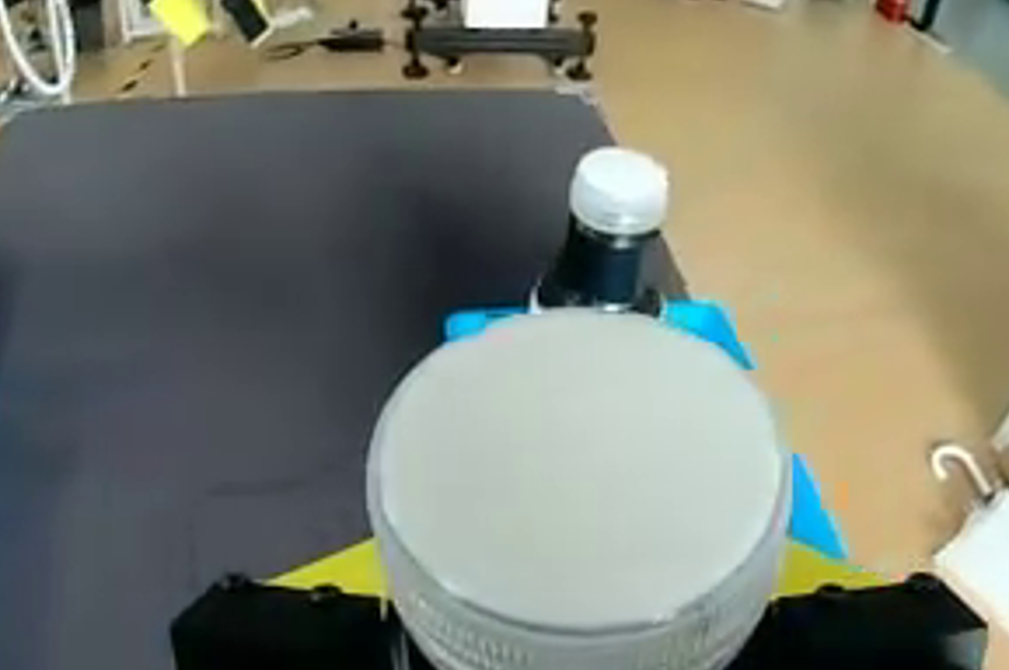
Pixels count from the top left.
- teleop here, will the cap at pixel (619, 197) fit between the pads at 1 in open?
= No.
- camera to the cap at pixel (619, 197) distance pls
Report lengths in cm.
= 30.0
